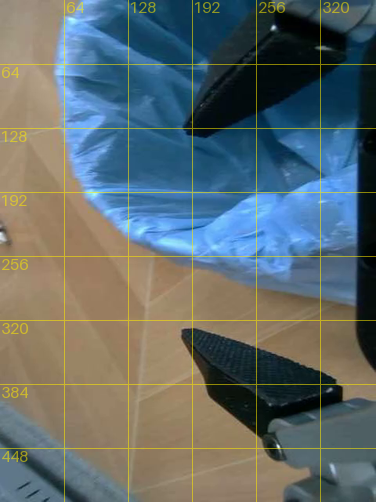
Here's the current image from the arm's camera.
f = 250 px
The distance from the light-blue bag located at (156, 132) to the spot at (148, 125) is 0.8 centimeters.
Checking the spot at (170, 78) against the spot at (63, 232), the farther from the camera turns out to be the spot at (63, 232).
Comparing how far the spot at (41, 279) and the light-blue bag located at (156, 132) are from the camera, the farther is the spot at (41, 279).
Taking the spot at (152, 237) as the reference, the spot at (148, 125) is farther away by 4.9 centimeters.
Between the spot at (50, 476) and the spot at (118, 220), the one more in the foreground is the spot at (118, 220).
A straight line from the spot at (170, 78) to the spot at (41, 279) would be 57.7 centimeters long.
